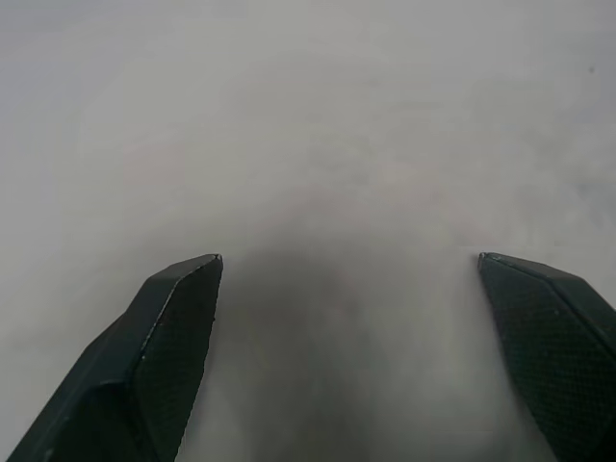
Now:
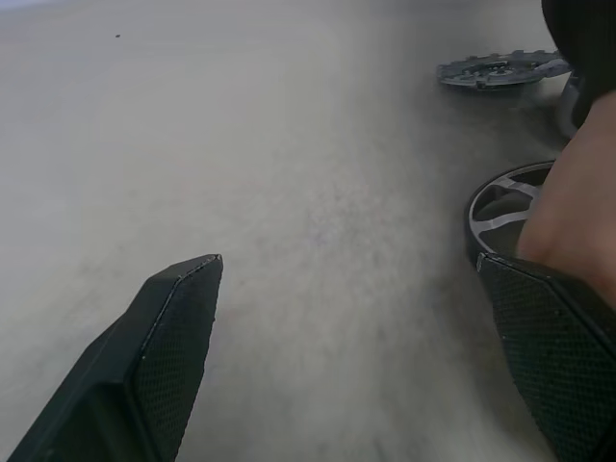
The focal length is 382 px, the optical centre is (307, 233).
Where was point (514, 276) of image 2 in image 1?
on the gripper
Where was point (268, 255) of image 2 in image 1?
[563, 206]
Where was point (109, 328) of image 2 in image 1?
on the gripper
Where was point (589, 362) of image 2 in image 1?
on the gripper
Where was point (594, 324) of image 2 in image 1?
on the gripper
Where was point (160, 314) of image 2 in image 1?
on the gripper
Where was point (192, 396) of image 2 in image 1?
on the gripper
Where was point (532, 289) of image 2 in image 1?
on the gripper
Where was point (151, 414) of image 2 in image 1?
on the gripper
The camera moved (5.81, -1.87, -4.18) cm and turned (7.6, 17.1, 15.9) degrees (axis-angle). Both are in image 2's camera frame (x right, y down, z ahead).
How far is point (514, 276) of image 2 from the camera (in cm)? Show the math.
Match in image 1: it moves with the camera, so can't triangulate
Estimated depth ≈ 8.4 cm
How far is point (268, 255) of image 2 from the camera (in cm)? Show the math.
Match in image 1: (563, 206)
Lens distortion: small
Without the rotation = (563, 206) rotated by (-7.6, -17.1, -15.9) degrees = (414, 212)
Shift in x = 414 - 268 = 146 px
Pixels from centre = 414 - 307 = 107 px
Depth = (focal length · move right - pixels from centre · move ahead) / shift = (382 · 5.81 - 107 · (-4.18)) / 146 = (2219.42 - (-447.26)) / 146 = 2666.68 / 146 = 18.3 cm
